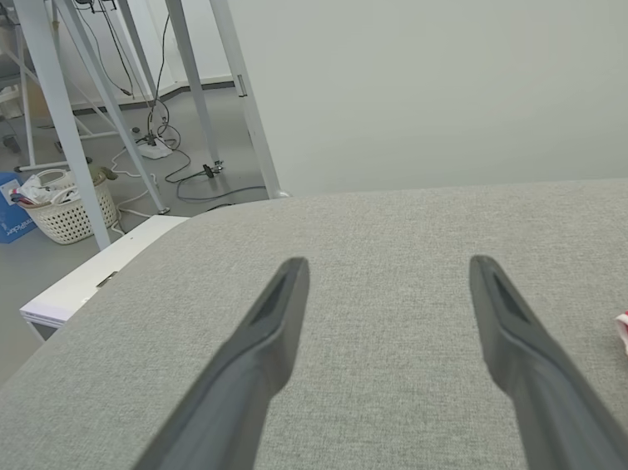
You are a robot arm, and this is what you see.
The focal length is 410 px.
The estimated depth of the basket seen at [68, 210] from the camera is 137 cm.
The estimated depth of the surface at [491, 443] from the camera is 19 cm.
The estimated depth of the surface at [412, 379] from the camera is 23 cm.
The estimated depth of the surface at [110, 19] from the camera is 243 cm.
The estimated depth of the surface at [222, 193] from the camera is 153 cm.
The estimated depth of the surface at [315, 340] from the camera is 27 cm.
